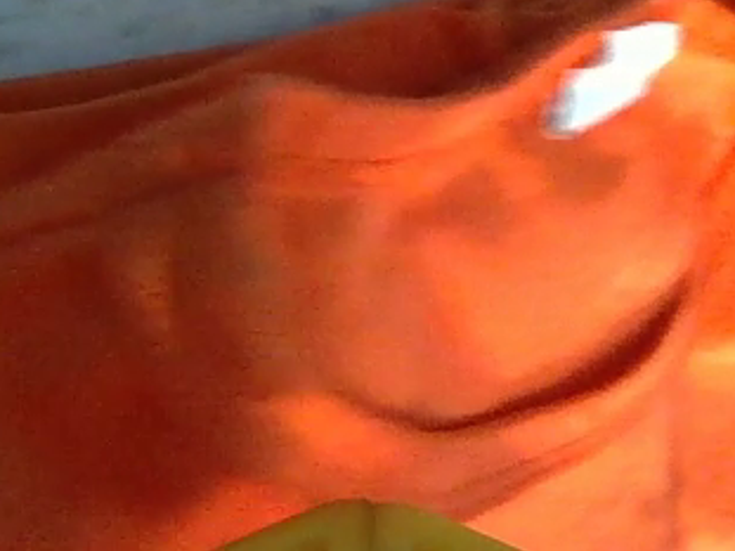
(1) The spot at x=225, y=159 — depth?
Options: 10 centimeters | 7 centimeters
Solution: 10 centimeters
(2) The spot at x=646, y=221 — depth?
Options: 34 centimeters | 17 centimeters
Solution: 17 centimeters
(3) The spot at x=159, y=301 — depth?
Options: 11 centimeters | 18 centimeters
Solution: 11 centimeters
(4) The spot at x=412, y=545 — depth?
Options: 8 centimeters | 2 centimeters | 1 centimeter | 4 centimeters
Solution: 8 centimeters
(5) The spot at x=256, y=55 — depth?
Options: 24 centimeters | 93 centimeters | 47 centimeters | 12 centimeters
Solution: 12 centimeters
